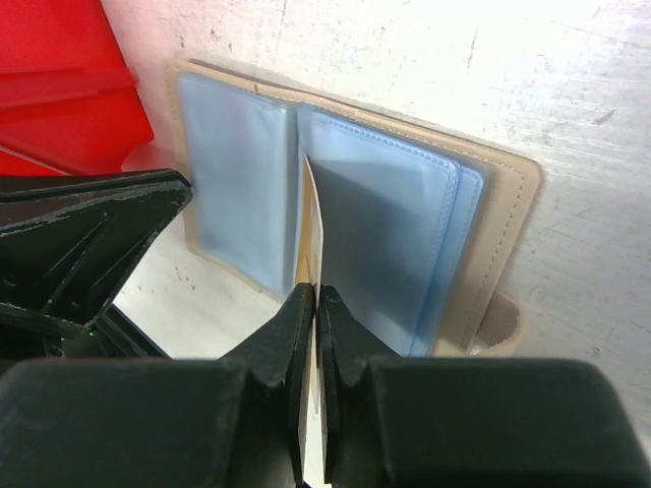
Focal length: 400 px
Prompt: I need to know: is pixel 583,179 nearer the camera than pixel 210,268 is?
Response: yes

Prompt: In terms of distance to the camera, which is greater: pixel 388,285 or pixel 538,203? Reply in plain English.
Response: Comparing pixel 388,285 with pixel 538,203, the object at greater depth is pixel 388,285.

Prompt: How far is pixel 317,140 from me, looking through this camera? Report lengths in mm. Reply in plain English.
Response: By my estimate, pixel 317,140 is 152 millimetres from the camera.

